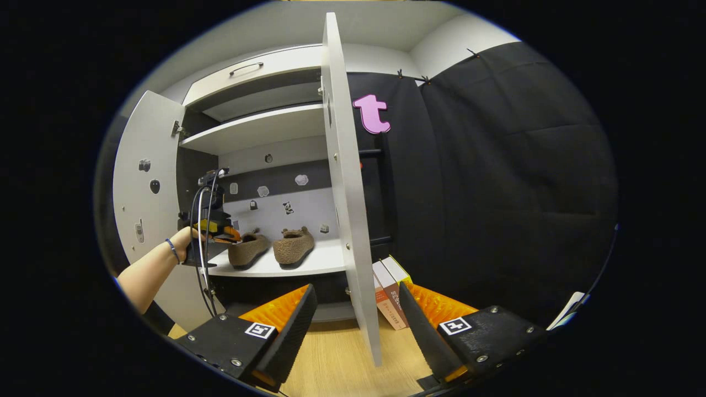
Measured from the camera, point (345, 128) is 127mm away.
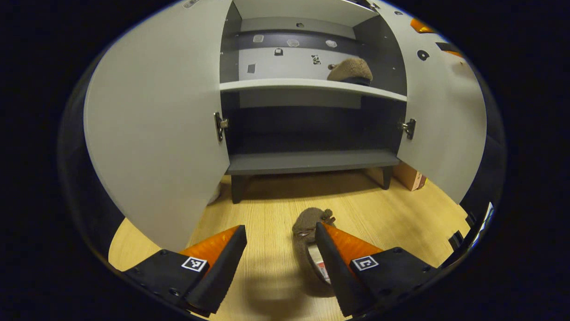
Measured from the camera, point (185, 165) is 164mm away.
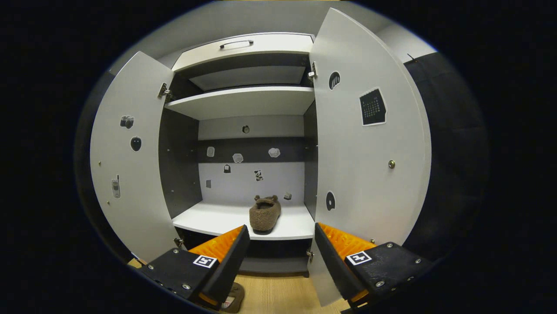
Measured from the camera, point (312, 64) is 302mm away.
